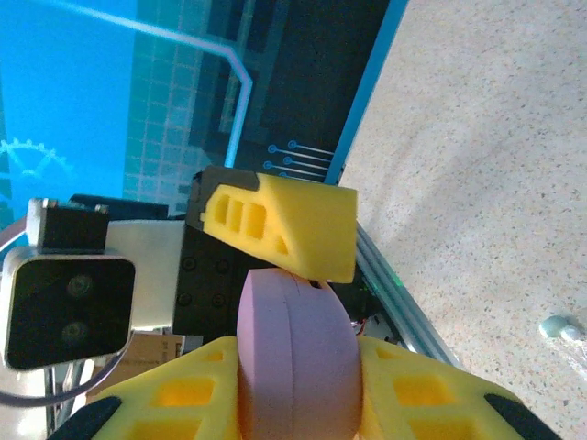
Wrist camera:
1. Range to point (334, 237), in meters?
0.10 m
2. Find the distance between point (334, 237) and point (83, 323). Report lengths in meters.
0.10 m
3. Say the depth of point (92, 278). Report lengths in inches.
5 in
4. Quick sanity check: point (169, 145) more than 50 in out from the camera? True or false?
False
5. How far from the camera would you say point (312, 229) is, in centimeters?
10 cm
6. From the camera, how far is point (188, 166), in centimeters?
73 cm
